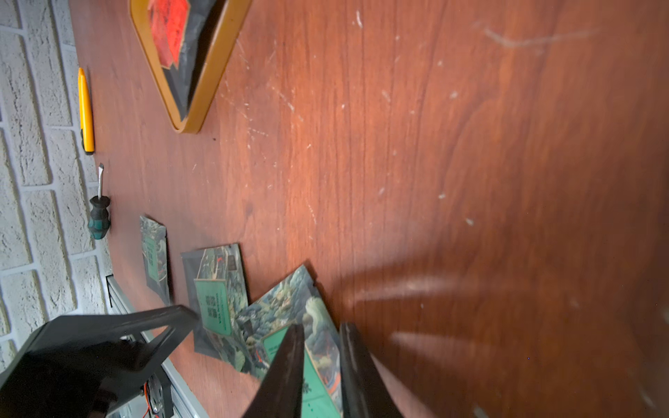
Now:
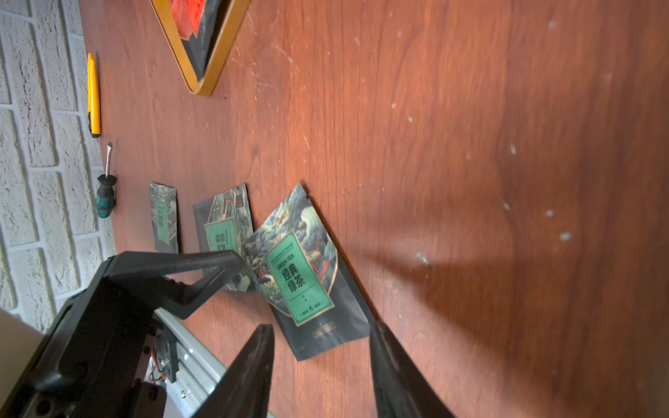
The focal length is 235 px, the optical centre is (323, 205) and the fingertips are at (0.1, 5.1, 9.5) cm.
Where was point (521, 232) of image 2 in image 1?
out of view
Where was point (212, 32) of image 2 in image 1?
[194, 65]
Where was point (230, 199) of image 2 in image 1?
[222, 257]
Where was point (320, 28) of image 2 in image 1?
[331, 71]
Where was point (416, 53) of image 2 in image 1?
[482, 125]
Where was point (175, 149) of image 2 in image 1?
[163, 185]
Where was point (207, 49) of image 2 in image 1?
[190, 84]
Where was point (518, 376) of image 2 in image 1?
out of view
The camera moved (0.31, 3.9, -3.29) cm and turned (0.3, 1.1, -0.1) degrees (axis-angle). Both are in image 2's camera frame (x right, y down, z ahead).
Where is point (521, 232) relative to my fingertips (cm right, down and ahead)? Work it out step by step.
Same point in image 1: out of view, so can't triangulate
Depth ≈ 8.3 cm
Right of the camera = (x - centre x) · depth / focal length = (521 - 323) · 8.3 / 235 = 7.0 cm
Down from the camera = (y - centre y) · depth / focal length = (232 - 205) · 8.3 / 235 = 1.0 cm
Offset = (right, down, depth) - fingertips = (7.0, 1.0, 8.3) - (0.1, 5.1, 9.5) = (6.9, -4.1, -1.2) cm
Would the fingertips close on that exact spot? no
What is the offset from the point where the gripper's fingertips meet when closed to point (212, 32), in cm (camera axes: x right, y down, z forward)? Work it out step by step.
Same point in image 1: (194, 65)
Lens distortion: small, but non-square pixels can throw off triangulation
Depth ≈ 15.7 cm
Right of the camera ≈ -7.4 cm
Down from the camera ≈ -10.8 cm
Offset = (right, down, depth) - fingertips = (-7.4, -10.8, 15.7) - (0.1, 5.1, 9.5) = (-7.5, -15.9, 6.2) cm
Would the fingertips close on that exact spot? no
